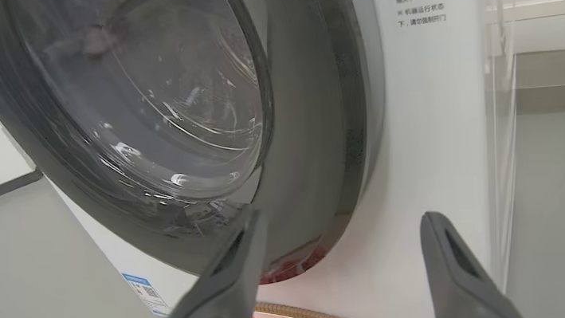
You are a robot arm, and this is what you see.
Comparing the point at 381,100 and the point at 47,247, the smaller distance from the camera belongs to the point at 381,100.
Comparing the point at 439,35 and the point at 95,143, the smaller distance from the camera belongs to the point at 439,35.
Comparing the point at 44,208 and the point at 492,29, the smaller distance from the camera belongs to the point at 492,29.
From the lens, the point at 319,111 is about 26.9 cm away.
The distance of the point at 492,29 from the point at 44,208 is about 147.8 cm.
